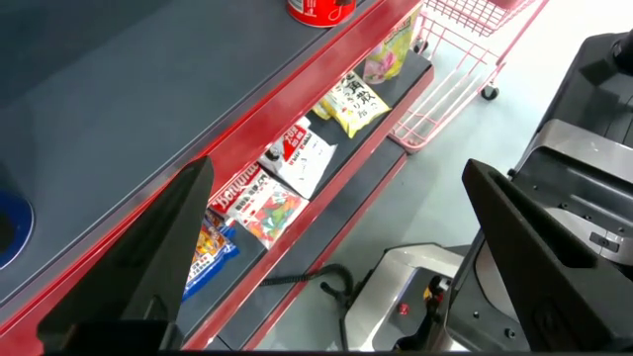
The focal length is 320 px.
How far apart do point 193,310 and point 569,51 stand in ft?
6.882

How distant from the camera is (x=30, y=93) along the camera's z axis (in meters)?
0.263

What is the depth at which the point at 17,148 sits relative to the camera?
0.240m

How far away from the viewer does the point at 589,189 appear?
1.224 ft

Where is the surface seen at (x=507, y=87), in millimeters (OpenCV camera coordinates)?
(914, -471, 1525)

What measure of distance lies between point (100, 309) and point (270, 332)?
1057 mm

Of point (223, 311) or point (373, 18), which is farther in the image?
point (223, 311)

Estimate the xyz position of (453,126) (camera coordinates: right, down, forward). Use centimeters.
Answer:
(59.7, -26.1, 139.8)

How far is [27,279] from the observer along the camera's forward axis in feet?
0.656

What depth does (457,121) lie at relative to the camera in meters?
1.412

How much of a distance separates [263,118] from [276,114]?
1.4cm

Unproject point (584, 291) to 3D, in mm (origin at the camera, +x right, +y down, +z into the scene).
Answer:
(61, 24, 73)

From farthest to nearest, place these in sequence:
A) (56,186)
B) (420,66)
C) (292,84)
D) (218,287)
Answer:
1. (420,66)
2. (218,287)
3. (292,84)
4. (56,186)

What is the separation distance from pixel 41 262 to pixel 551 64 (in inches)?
81.74

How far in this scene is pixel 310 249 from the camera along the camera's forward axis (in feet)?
3.438

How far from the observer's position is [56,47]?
0.932 ft

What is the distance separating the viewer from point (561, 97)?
0.427m

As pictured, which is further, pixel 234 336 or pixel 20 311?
pixel 234 336

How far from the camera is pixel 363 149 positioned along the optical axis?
747 millimetres

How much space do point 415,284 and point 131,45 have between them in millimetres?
877

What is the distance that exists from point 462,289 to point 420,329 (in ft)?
2.061

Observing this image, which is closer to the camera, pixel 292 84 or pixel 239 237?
pixel 292 84

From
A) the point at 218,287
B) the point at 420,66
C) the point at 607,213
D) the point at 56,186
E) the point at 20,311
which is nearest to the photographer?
the point at 20,311
